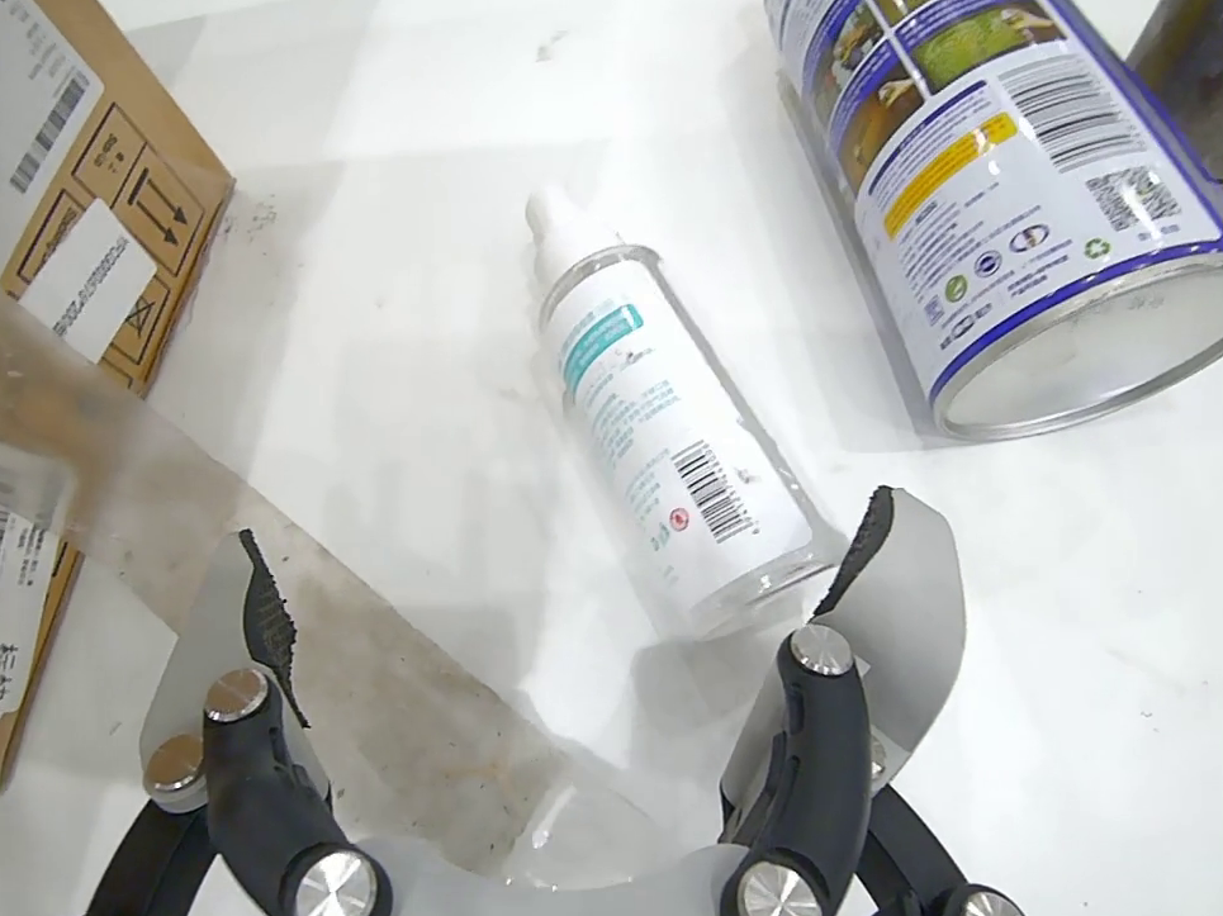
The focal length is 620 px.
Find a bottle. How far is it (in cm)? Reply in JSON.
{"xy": [723, 518], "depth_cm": 13.2}
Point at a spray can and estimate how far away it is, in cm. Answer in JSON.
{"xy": [1061, 262], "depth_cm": 11.0}
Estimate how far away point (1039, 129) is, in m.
0.118
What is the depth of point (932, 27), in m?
0.135
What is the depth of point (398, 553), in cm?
17.7
